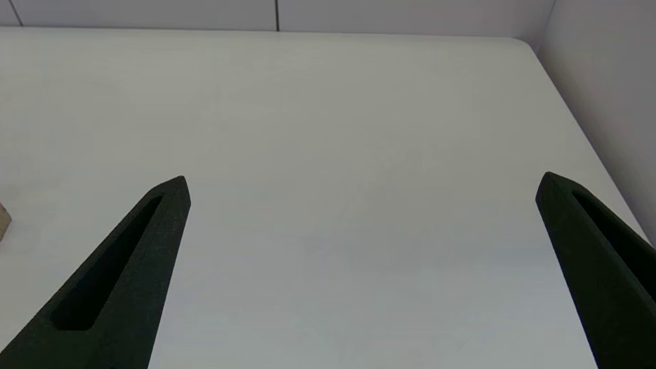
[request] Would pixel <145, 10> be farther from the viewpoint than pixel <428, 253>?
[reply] yes
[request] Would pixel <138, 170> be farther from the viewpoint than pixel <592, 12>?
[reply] no
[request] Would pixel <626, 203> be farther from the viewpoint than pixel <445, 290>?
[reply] yes
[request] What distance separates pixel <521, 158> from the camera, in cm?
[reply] 45.8
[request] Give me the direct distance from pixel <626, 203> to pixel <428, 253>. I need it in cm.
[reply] 23.3
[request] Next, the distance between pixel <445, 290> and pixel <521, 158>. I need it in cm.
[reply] 19.3
